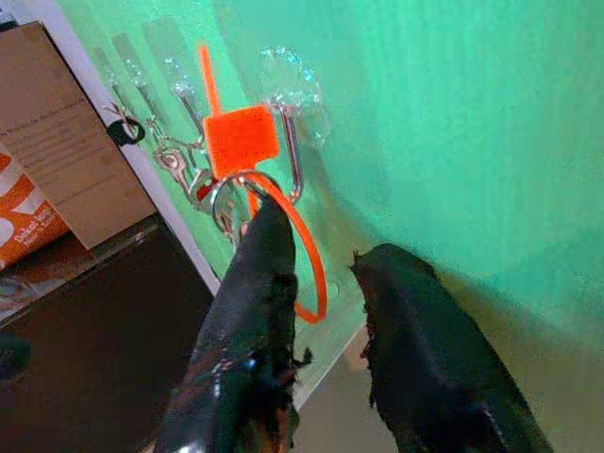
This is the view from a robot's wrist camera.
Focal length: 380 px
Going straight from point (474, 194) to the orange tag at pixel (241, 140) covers 2.3 in.
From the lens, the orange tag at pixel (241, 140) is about 3.9 in away.
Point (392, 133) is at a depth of 3.0 in.
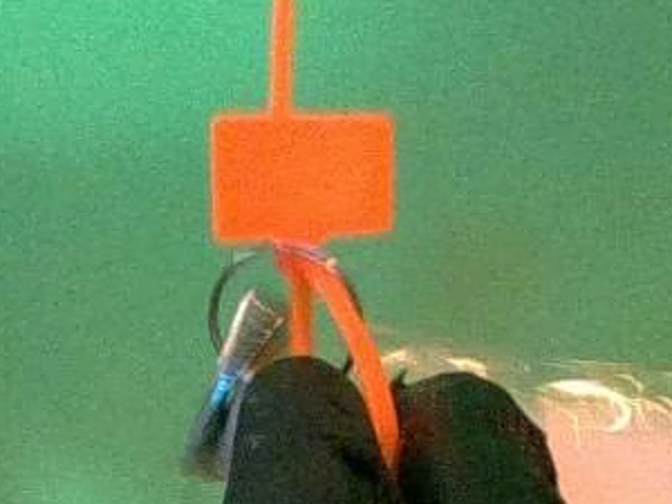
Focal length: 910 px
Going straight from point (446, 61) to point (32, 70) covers 3.5 in.
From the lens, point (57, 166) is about 7.5 in away.
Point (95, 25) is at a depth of 6.7 in.
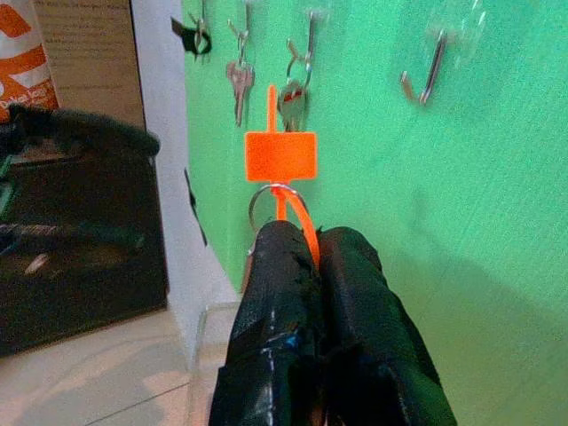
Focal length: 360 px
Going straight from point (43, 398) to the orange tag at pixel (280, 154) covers 39.4 in.
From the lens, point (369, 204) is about 6.3 in away.
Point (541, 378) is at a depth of 4.1 in.
